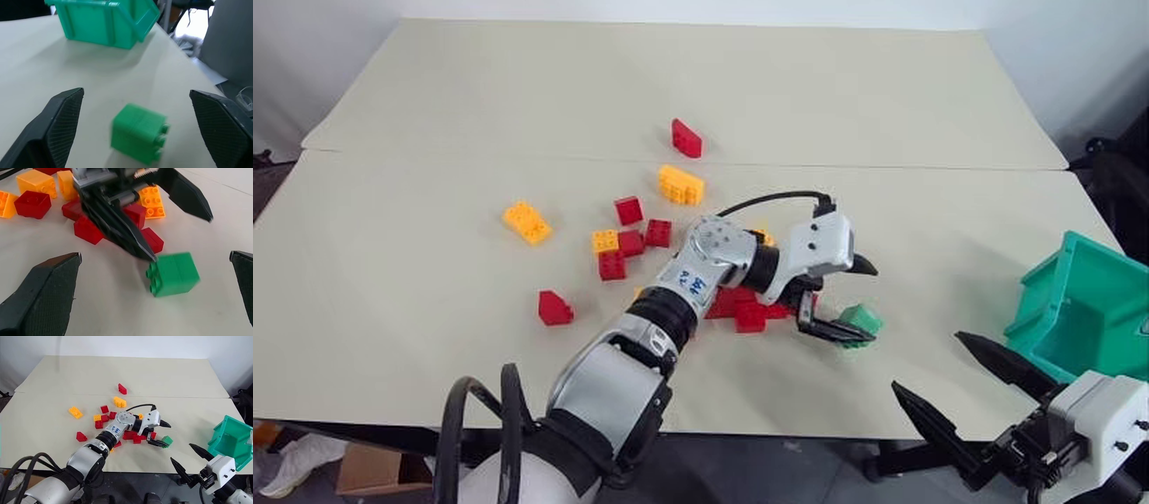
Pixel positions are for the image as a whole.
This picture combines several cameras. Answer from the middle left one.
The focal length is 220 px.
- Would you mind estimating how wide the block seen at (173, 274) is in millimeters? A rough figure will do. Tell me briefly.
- It's about 48 millimetres across.
